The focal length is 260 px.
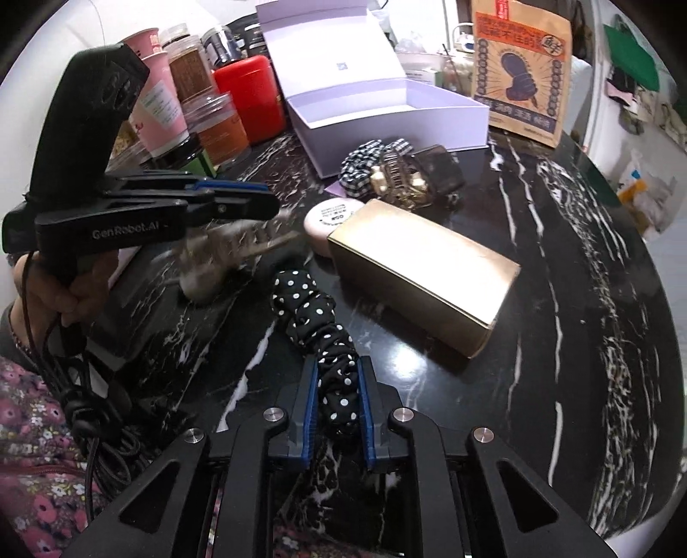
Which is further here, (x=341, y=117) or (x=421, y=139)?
(x=341, y=117)

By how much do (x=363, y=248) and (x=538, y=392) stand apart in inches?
5.04

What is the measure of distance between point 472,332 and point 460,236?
53 millimetres

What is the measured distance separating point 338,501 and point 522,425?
0.101 meters

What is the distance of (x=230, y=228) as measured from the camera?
15.8 centimetres

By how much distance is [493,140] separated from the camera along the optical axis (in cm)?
27.7

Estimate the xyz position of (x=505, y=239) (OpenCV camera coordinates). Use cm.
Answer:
(12.9, -4.1, 17.2)

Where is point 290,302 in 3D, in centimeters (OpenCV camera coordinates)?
(-2.6, 0.5, 14.0)

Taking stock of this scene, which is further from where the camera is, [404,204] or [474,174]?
[474,174]

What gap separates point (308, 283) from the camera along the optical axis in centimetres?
14.7

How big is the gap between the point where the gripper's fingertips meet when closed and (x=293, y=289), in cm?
4.8

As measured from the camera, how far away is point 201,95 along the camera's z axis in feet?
0.854

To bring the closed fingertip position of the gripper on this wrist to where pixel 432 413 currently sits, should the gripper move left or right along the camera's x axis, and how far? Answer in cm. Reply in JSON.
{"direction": "right", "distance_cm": 4.6}

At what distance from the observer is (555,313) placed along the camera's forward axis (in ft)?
0.426

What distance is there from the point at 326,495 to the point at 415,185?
0.203 m

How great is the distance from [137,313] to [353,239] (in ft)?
0.693

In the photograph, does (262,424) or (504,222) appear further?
(504,222)

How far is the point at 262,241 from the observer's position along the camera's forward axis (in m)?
0.175

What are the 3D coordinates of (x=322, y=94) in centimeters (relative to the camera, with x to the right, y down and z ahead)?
(-2.7, -33.2, 35.1)

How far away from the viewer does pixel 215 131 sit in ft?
0.938

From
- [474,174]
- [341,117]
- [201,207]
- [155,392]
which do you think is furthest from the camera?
[341,117]

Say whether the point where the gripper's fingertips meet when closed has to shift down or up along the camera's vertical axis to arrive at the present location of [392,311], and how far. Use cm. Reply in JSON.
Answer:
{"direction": "up", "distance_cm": 2.6}

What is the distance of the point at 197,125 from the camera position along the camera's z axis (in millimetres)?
270

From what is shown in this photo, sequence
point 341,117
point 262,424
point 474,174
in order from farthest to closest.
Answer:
point 341,117 → point 474,174 → point 262,424

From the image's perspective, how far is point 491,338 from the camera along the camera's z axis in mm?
133

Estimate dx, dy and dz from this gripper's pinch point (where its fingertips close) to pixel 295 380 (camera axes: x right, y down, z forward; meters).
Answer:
(-0.025, 0.012, 0.011)

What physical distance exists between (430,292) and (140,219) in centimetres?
12.8
